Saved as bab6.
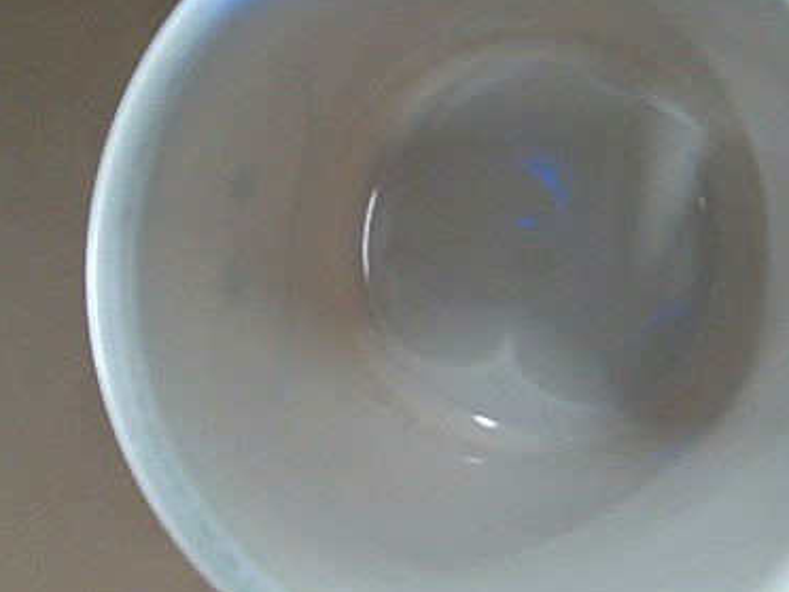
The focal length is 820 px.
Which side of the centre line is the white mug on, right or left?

right

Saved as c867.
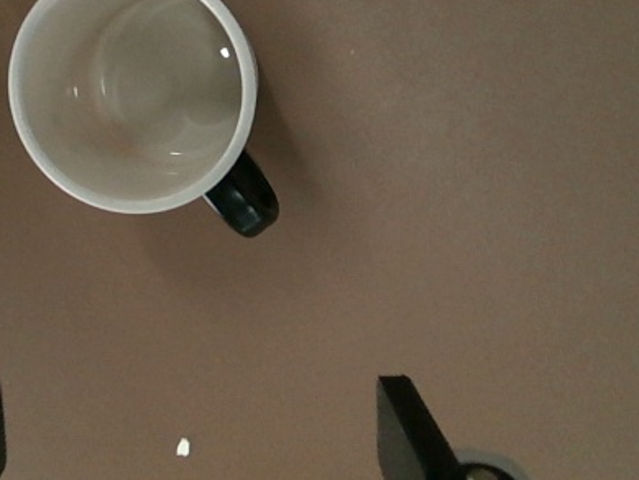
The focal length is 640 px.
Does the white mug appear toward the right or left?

left

